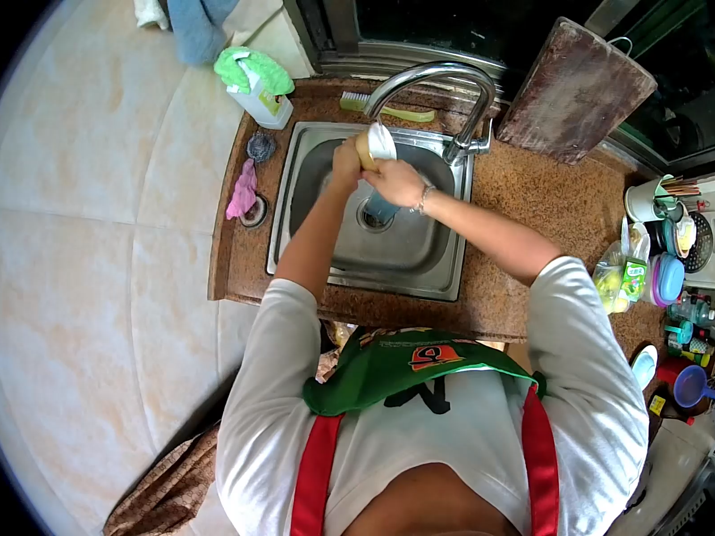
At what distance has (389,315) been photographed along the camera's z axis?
0.602 meters

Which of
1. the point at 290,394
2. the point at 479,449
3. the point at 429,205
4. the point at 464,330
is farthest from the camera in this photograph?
the point at 464,330

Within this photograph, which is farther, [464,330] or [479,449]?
[464,330]

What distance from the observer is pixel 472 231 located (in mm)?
339

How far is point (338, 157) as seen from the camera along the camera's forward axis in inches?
17.98

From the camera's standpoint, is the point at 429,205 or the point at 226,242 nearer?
the point at 429,205

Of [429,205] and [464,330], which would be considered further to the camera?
[464,330]

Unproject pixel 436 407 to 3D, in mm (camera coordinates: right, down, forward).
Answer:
(71, 130, 223)

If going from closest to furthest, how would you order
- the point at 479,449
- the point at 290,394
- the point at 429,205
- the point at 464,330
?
the point at 479,449 → the point at 290,394 → the point at 429,205 → the point at 464,330

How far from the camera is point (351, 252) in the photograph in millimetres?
824

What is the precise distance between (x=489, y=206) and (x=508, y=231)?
11.59 inches

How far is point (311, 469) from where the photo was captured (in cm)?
15.8

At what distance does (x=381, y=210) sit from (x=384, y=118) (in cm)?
28.0

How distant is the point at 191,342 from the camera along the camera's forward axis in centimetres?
52.0

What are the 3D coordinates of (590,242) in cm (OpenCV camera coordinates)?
(60.9, -7.2, 52.7)

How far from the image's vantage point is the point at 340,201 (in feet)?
1.425

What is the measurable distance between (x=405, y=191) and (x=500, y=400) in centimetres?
30.8

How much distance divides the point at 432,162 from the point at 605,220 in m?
0.537

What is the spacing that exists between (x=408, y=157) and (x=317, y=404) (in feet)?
1.996

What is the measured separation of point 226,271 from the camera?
0.638 meters

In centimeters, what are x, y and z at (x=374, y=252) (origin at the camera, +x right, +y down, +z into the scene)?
(5.1, -4.7, 82.6)

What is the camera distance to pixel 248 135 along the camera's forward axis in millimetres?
594

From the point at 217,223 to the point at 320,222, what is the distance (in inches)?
13.32
